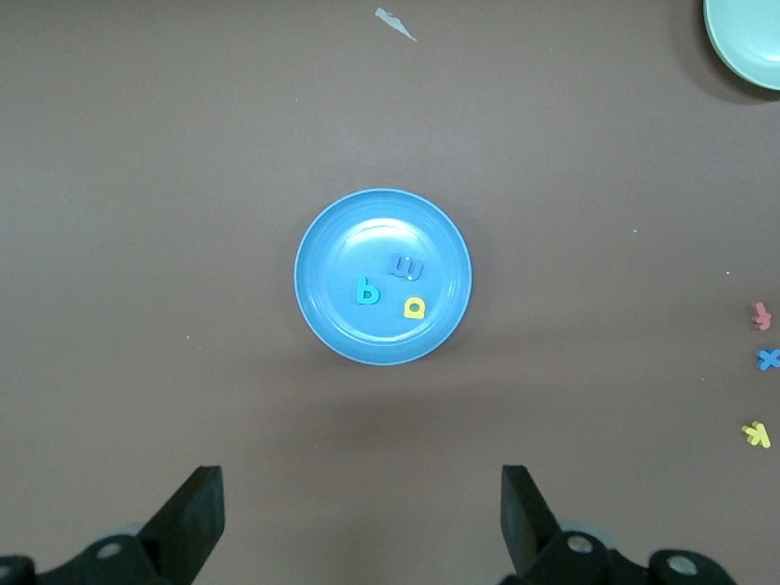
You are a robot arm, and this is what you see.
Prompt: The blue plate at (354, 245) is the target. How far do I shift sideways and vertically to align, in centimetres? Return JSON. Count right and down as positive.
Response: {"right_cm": -3.6, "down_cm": -8.8}

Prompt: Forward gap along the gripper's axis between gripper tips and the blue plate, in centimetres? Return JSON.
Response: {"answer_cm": 38.7}

